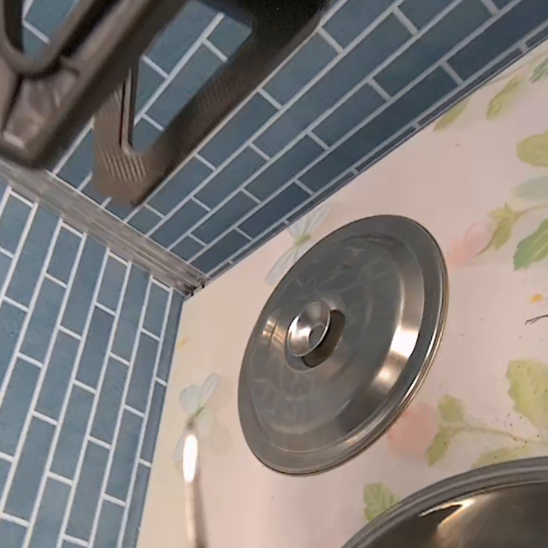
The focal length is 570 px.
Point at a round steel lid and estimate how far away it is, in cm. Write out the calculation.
Location: (346, 335)
Endpoints: (272, 467), (410, 220)
Apparent size = √((410 - 272)² + (467 - 220)²) = 283 px
Physical size ≈ 25.9 cm
Depth = focal length · physical size / apparent size = 570 · 25.9 / 283 = 52.2 cm
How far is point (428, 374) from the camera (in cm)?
46.6
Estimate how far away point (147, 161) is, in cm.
15.3
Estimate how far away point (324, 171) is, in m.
0.727
